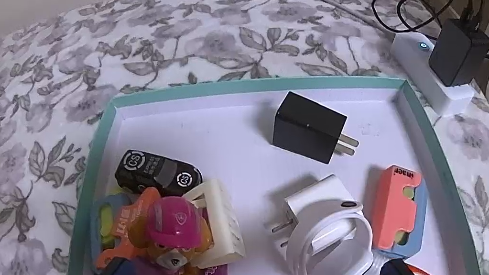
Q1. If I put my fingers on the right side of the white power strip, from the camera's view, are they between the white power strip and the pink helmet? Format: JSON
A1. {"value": "no"}

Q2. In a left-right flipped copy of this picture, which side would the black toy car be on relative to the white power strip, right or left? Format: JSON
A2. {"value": "right"}

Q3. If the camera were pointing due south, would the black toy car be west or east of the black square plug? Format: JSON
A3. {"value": "east"}

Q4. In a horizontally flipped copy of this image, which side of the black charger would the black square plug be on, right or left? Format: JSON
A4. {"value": "right"}

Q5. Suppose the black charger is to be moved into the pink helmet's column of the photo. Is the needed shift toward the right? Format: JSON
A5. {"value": "no"}

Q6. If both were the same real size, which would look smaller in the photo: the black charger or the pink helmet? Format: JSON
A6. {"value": "the black charger"}

